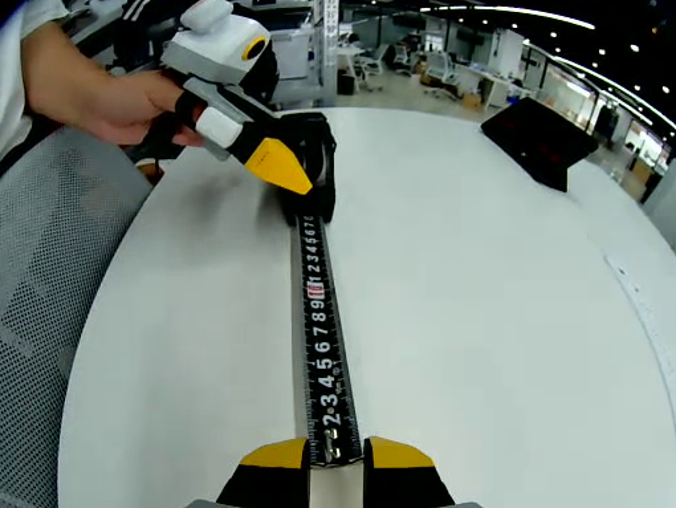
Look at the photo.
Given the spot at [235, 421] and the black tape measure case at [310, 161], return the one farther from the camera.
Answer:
black tape measure case at [310, 161]
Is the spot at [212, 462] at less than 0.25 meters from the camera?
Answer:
Yes.
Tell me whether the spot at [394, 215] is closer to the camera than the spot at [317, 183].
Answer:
No.
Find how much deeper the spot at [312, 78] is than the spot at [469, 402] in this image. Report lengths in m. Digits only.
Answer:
0.937
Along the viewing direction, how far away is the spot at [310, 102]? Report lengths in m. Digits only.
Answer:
1.030
